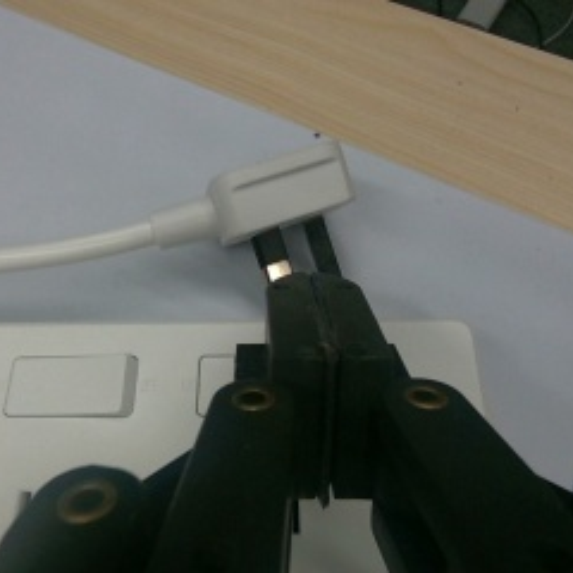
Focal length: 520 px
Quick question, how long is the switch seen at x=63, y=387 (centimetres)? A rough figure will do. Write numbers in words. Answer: Three centimetres
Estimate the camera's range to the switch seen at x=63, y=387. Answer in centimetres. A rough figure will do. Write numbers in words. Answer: Twelve centimetres
